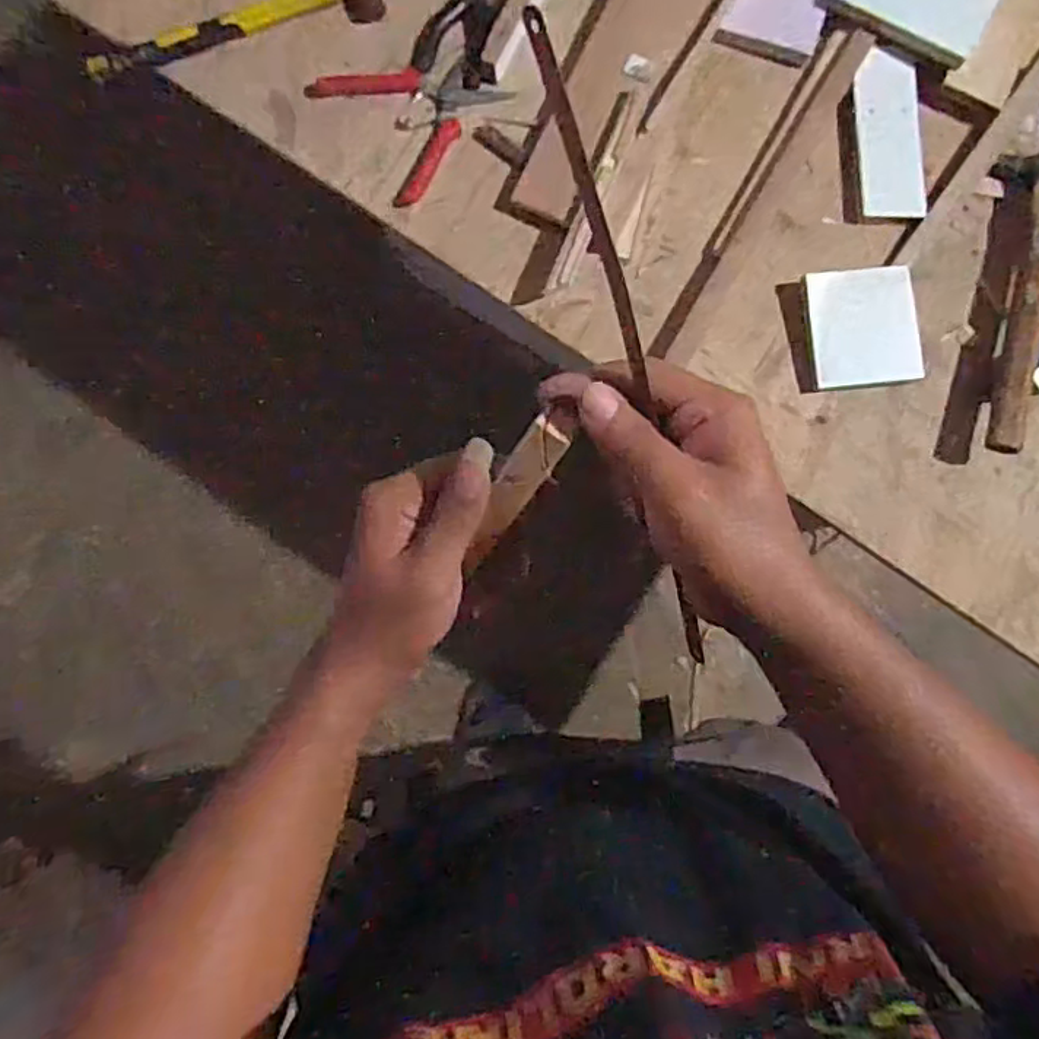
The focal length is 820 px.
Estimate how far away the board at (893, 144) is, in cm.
82.6
